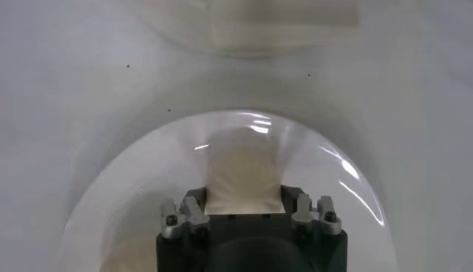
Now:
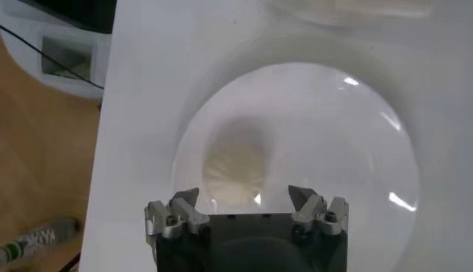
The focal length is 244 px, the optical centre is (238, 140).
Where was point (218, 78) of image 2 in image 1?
[111, 145]
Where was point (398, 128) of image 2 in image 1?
[357, 175]
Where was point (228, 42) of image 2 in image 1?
[119, 94]
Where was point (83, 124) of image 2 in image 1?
hidden
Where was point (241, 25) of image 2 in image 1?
[133, 70]
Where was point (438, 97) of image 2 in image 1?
[395, 123]
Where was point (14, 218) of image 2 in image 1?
out of view
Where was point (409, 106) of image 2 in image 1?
[364, 139]
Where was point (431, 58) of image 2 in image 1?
[377, 77]
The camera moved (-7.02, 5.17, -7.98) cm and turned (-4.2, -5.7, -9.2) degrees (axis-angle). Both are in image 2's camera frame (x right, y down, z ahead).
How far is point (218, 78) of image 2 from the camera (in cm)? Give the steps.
Match in image 1: (111, 145)
Lens distortion: small
With the camera's turn undone = (111, 145) rotated by (4.2, 5.7, 9.2) degrees = (142, 110)
Shift in x = 142 − 218 = -76 px
Pixels from centre = 142 − 238 = -96 px
Depth = (focal length × move right − pixels from centre × move ahead) / shift = (244 × (-7.02) − (-96) × (-7.98)) / (-76) = (-1712.88 − 766.08) / (-76) = -2478.96 / (-76) = 32.6 cm
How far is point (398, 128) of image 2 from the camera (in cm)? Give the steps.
Match in image 1: (357, 175)
Lens distortion: small
With the camera's turn undone = (357, 175) rotated by (4.2, 5.7, 9.2) degrees = (381, 180)
Shift in y = 180 − 128 = 52 px
Pixels from centre = 180 − 140 = 40 px
Depth = (focal length × move down − pixels from centre × move ahead) / shift = (244 × 5.17 − 40 × (-7.98)) / 52 = (1261.48 − (-319.2)) / 52 = 1580.68 / 52 = 30.4 cm
